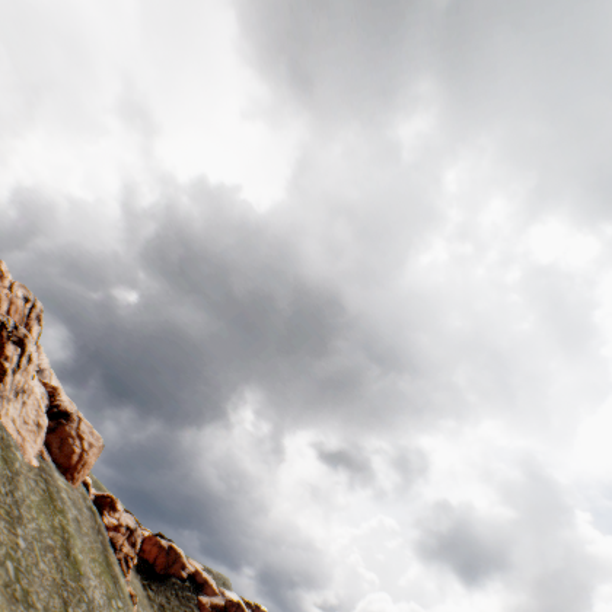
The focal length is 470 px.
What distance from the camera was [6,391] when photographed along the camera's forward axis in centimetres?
4599

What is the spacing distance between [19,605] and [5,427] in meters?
18.0

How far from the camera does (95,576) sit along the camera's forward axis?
4459 centimetres

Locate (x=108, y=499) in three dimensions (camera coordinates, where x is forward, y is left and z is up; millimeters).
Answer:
(61564, 25174, -25597)

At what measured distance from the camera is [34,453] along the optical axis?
47.3m

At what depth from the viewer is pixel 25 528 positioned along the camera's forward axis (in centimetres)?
3772

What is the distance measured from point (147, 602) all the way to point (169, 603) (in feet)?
16.7

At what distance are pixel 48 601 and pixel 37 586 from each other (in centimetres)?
146

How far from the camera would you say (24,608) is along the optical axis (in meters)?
31.7

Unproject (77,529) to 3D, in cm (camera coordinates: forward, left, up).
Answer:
(4681, 2214, -2246)

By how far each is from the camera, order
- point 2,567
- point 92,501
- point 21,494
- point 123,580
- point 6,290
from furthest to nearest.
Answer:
1. point 6,290
2. point 92,501
3. point 123,580
4. point 21,494
5. point 2,567

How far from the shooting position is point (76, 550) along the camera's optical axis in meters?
43.7

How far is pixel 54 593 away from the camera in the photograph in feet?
118

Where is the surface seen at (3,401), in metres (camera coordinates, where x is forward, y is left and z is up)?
(45.60, 27.49, -9.27)

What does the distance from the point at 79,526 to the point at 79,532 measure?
101 centimetres

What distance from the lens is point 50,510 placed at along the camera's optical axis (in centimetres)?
4358

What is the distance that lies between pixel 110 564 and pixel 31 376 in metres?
21.4

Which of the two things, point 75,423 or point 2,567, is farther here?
point 75,423

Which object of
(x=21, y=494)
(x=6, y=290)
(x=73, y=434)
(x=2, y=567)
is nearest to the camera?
(x=2, y=567)

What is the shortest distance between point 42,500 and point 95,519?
11977mm

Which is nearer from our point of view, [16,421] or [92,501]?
[16,421]

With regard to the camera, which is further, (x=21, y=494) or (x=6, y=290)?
(x=6, y=290)

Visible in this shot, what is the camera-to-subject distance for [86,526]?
162 feet
